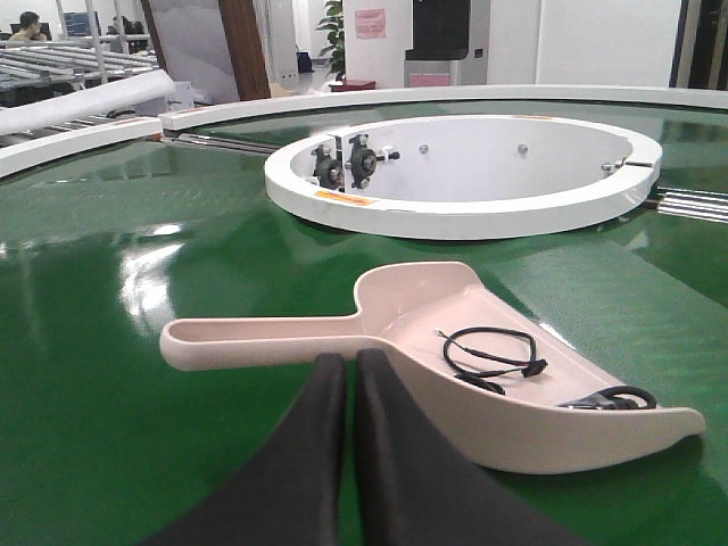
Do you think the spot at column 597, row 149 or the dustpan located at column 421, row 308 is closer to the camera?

The dustpan located at column 421, row 308.

